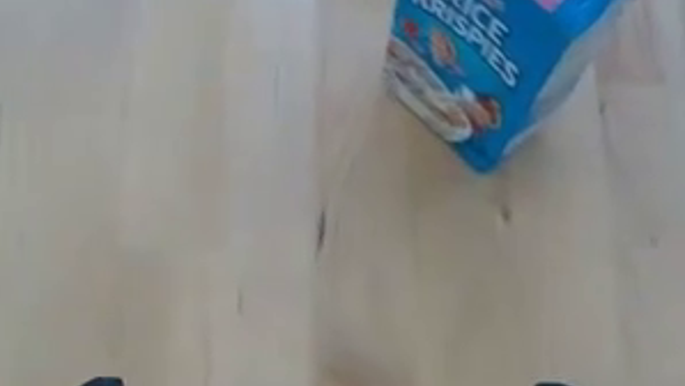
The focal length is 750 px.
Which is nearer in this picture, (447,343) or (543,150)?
(447,343)

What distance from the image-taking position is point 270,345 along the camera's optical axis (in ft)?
1.104

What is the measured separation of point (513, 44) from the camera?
0.290 m

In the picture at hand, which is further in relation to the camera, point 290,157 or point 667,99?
point 667,99

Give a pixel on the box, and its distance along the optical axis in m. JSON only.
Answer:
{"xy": [502, 5], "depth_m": 0.281}

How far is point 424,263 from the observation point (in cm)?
35.7

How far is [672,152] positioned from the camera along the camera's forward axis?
0.388 m

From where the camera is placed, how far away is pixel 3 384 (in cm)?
32.0

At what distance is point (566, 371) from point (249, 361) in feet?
0.473

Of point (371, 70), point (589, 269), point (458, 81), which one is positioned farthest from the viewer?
point (371, 70)

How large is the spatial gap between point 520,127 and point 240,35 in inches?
6.07

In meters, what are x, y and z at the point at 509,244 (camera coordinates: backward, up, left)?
(-0.364, -0.026, -0.078)

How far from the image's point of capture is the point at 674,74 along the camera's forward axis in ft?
1.327

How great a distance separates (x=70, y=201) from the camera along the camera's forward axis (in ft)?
1.164

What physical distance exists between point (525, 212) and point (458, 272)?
0.147ft

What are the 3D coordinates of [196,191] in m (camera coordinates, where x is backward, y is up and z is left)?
(-0.361, 0.000, 0.072)

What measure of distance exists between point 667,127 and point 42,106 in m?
0.313

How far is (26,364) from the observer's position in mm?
324
